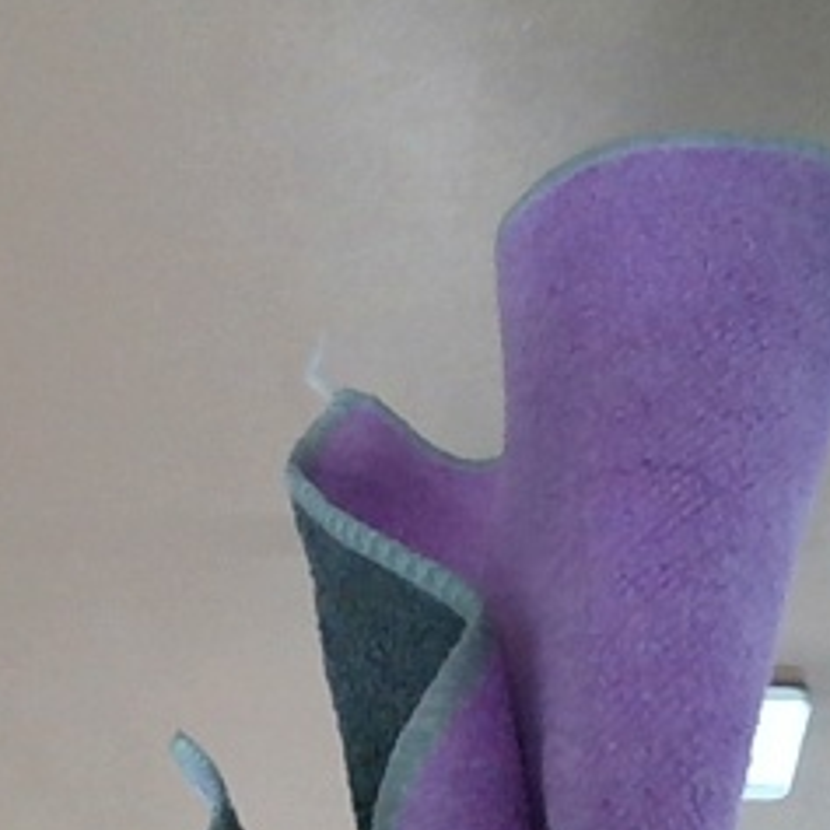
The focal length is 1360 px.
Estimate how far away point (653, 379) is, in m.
0.184
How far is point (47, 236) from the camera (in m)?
0.501
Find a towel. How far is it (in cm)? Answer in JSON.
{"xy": [551, 614], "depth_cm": 18.5}
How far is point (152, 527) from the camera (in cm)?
62.6
